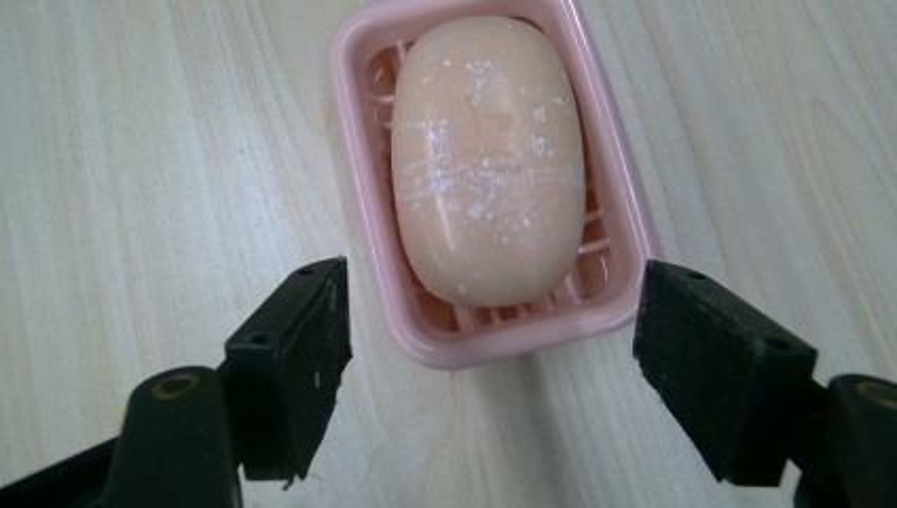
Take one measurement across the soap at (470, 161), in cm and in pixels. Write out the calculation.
Actual size ≈ 5.6 cm
Edges: (392, 161), (582, 161)
Apparent size = 582 − 392 = 190 px
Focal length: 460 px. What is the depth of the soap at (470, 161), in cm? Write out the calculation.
Depth = focal length × actual size / apparent size = 460 × 5.6 / 190 = 13.6 cm
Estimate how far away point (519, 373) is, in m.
0.167
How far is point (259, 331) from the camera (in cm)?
6.7
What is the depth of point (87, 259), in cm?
17.9
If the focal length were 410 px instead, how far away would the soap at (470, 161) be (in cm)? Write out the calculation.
Depth = focal length × actual size / apparent size = 410 × 5.6 / 190 = 12.1 cm
